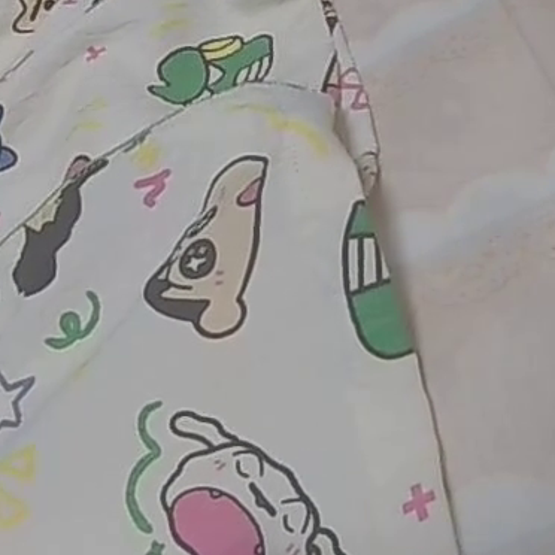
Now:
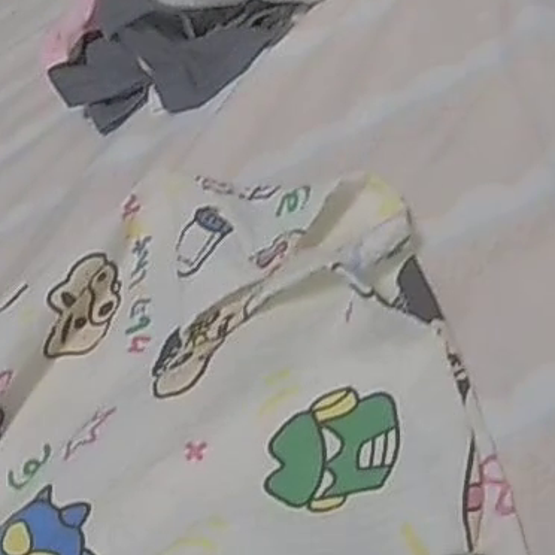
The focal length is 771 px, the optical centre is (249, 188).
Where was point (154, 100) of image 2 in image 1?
out of view
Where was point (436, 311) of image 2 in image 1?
out of view
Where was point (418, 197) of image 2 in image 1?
out of view
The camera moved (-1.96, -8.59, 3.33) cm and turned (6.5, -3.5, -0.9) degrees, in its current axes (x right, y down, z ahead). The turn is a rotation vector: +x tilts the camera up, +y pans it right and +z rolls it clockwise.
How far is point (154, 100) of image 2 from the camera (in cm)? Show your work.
Match in image 1: out of view, so can't triangulate
Depth by eye ≈ 43.6 cm
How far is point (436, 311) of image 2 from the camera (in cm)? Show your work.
Match in image 1: out of view, so can't triangulate
Depth by eye ≈ 25.4 cm
